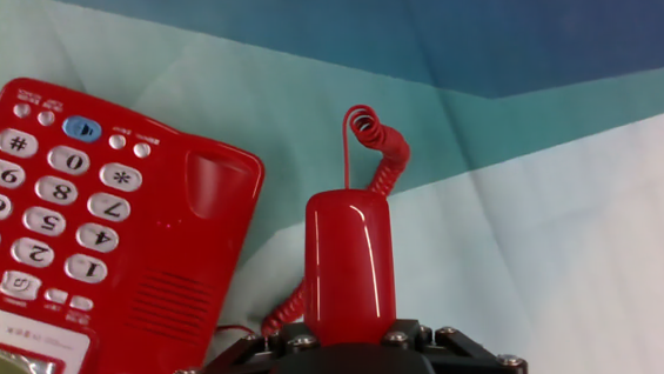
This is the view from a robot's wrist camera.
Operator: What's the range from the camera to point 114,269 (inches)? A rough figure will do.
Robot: About 12 inches
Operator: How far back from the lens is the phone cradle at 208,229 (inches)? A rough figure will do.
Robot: About 13 inches
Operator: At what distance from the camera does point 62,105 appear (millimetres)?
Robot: About 315 millimetres
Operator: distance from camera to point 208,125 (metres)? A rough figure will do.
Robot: About 0.35 metres
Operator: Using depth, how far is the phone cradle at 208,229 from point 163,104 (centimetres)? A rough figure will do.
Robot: About 9 centimetres
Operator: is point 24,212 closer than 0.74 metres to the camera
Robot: Yep
